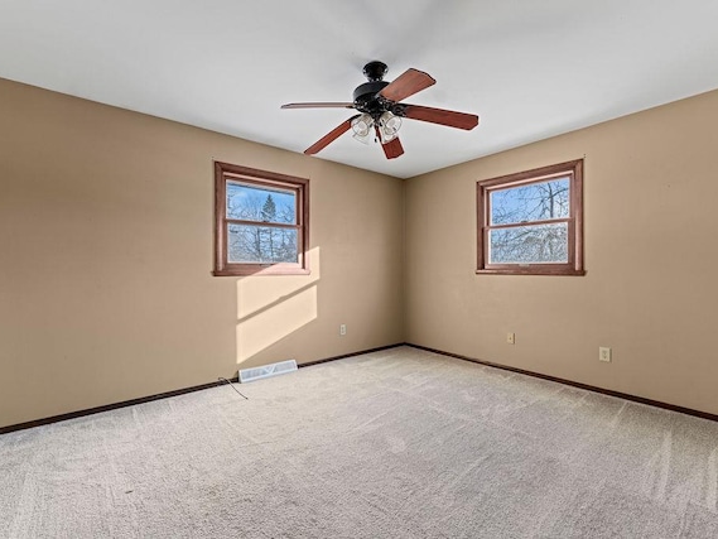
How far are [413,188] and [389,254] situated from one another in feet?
3.26

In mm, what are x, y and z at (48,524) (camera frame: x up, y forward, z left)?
(-1160, 1568, 1413)

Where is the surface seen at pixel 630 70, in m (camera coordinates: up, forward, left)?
(1.34, 2.46, -1.82)

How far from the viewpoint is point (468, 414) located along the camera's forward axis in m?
2.82

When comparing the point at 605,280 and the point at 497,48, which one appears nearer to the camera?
the point at 497,48

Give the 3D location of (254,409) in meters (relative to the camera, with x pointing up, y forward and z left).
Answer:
(-1.15, 2.88, 0.86)

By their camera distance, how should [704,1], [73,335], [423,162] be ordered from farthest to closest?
1. [423,162]
2. [73,335]
3. [704,1]

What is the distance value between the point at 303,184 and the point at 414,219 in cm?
174

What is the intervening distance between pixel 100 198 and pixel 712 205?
187 inches

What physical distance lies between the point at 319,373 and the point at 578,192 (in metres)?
3.17

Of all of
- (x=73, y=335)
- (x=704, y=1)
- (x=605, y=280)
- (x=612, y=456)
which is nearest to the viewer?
(x=704, y=1)

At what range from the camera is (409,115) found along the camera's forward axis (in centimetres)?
231

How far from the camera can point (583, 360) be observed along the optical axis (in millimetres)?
3456

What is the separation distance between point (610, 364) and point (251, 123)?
391 cm

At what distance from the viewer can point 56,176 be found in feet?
8.50

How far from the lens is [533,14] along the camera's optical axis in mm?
1908

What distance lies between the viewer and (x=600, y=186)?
11.0 ft

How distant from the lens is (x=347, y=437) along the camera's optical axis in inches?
95.9

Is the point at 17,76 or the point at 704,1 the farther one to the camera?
the point at 17,76

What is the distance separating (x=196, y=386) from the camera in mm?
3280

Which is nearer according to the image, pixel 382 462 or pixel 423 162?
pixel 382 462

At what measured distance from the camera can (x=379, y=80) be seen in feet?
7.81

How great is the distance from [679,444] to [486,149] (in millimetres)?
3024
